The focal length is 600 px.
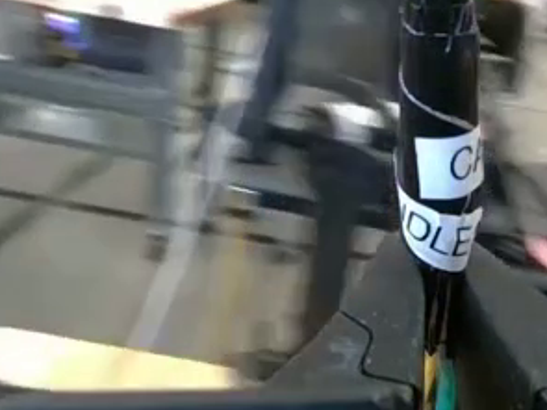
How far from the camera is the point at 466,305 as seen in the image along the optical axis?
0.264ft

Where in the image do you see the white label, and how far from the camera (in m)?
(436, 238), 0.085 m

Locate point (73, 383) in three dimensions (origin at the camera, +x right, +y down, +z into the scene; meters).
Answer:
(-0.228, 0.206, 0.770)

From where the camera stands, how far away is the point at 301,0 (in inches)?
35.79

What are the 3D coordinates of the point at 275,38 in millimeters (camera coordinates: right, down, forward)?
(5, -252, 904)

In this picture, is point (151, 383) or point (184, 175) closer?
point (151, 383)

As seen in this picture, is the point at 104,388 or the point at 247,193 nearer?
the point at 104,388

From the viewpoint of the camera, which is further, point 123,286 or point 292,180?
point 123,286

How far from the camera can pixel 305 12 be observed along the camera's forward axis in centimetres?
93.0

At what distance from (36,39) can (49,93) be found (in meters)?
0.330

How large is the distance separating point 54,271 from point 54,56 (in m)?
0.854

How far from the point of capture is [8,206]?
288.8cm

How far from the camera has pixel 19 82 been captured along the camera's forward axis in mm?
2419

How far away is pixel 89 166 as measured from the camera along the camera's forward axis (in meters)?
3.343

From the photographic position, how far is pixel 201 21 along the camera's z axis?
2.225m

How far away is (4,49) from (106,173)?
2.754 feet

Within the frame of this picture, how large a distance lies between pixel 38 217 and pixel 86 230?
231 millimetres

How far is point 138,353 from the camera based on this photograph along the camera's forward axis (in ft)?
2.709
